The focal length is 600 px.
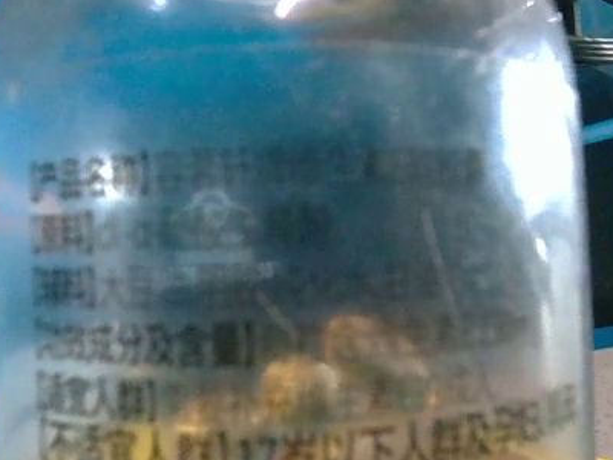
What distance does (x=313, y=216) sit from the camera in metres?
0.048

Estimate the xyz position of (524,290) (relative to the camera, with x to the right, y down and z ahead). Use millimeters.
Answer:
(20, 5, 53)

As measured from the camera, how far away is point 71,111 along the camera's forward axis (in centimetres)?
5.0

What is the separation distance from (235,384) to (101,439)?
12mm

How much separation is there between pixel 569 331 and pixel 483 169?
0.72 inches

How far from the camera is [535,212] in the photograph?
0.055 metres

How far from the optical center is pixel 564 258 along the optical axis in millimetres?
57

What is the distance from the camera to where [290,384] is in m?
0.046

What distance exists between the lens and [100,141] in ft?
0.160

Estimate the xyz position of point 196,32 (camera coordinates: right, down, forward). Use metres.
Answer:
(-0.009, -0.016, 0.049)

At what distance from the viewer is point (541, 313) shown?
54mm

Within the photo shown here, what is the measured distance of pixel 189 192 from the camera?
4.8 cm

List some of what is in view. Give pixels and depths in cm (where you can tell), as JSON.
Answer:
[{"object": "pills", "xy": [347, 339], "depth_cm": 4.7}, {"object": "clear bottle", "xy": [285, 256]}]

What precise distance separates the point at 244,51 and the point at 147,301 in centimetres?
2.1

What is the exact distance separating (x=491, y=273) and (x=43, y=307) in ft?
0.125
